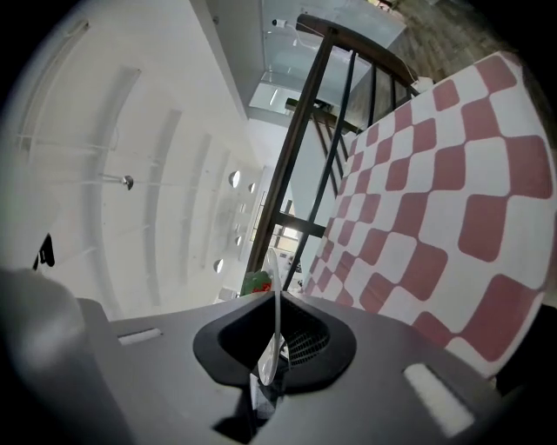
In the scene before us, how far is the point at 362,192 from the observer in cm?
35.7

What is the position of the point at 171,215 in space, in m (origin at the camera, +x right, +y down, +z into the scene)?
(-2.738, -0.222, 2.829)

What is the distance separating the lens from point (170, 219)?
109.95 inches

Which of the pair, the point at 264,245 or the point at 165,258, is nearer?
the point at 264,245

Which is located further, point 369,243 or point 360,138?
point 360,138

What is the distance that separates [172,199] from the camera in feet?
8.889

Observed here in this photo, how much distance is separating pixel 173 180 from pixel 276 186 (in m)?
3.290

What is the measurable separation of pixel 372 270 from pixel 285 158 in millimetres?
530

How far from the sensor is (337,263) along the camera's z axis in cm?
38.9

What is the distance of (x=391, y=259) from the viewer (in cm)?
20.9

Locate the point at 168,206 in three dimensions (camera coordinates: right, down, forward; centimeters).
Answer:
(-266.6, -44.0, 262.1)

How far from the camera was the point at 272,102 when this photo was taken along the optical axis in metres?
2.655

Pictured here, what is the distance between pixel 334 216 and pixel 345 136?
2227 millimetres

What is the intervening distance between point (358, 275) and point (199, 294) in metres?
5.057

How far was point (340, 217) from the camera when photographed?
17.70 inches

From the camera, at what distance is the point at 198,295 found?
3754 mm

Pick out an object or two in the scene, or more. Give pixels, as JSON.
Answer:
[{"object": "plate", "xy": [276, 300]}, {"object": "strawberry", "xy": [254, 282]}]
